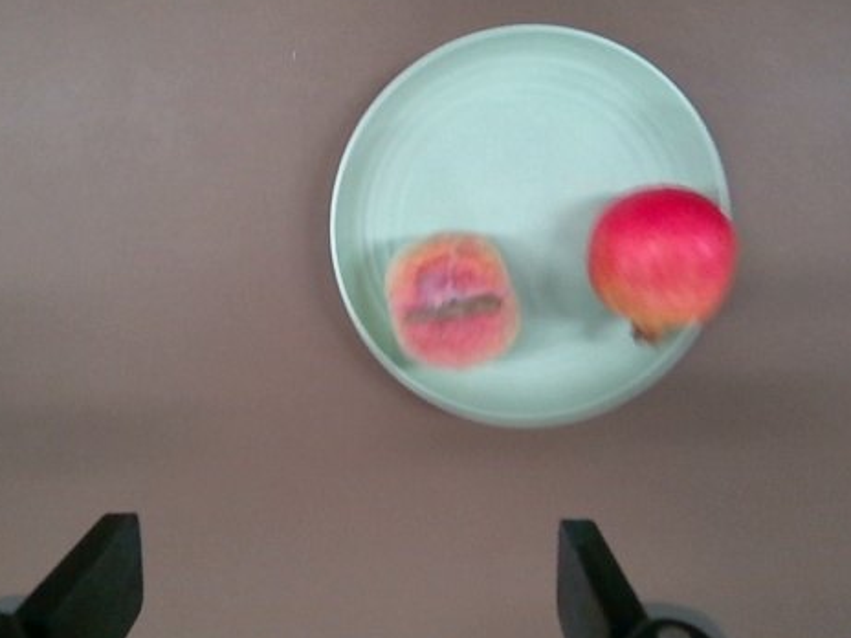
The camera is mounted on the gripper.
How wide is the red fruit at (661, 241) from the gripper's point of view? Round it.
Approximately 0.08 metres.
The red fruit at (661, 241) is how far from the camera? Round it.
Approximately 0.36 metres.
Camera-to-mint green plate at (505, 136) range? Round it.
Approximately 0.42 metres.
